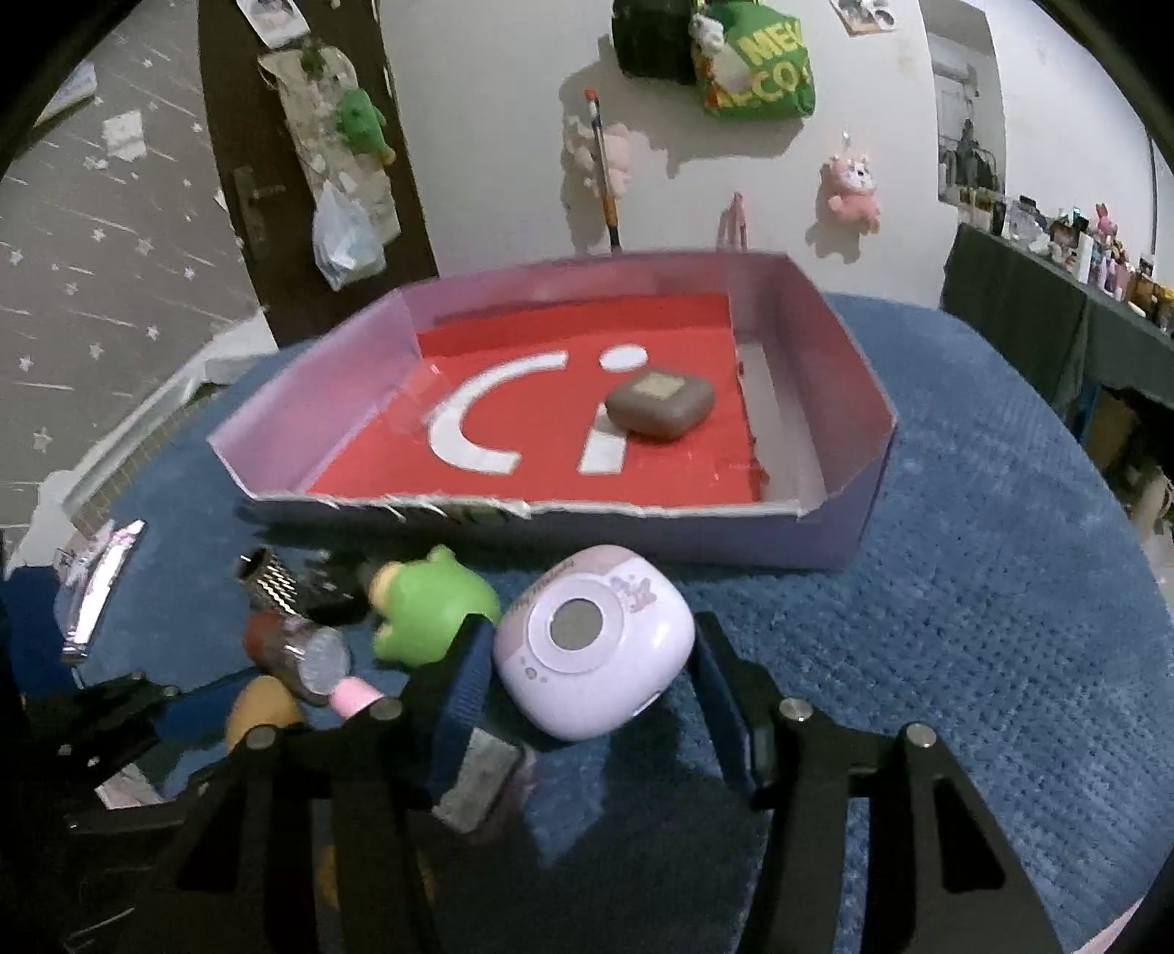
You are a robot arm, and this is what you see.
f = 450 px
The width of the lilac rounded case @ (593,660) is 4.9 cm.
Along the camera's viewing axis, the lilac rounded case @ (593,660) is 10.0 cm out.
